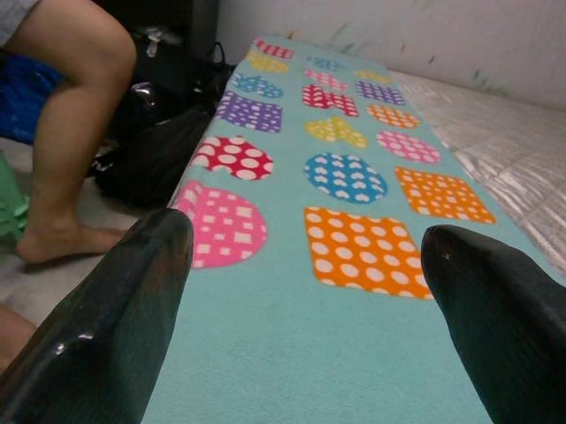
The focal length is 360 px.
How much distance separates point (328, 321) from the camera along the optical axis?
0.31m

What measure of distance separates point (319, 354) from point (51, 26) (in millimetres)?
640

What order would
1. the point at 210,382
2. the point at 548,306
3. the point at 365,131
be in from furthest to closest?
the point at 365,131, the point at 210,382, the point at 548,306

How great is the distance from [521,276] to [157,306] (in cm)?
7.1

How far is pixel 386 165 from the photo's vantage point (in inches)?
24.10

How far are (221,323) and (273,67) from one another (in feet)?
2.56

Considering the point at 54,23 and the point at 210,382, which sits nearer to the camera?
the point at 210,382

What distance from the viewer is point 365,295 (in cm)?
34.7

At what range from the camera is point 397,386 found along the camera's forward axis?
10.75 inches

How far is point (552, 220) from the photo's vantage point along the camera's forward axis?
0.58 metres

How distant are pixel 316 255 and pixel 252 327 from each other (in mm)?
117

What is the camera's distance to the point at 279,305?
0.31 meters

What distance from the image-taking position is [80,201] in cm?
95.5

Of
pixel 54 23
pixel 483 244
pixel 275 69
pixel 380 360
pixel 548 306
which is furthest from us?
pixel 275 69

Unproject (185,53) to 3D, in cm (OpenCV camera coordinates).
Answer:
(-28.2, -43.7, 99.3)

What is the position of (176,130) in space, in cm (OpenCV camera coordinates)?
(-25.9, -18.9, 84.0)

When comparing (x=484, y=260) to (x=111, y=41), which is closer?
(x=484, y=260)

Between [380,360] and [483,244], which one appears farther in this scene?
[380,360]

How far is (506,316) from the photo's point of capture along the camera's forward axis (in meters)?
0.07

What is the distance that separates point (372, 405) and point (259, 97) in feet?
2.04

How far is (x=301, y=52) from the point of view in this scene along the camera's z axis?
1.13m

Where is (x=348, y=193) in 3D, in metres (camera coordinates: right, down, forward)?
(0.085, -0.026, 0.510)
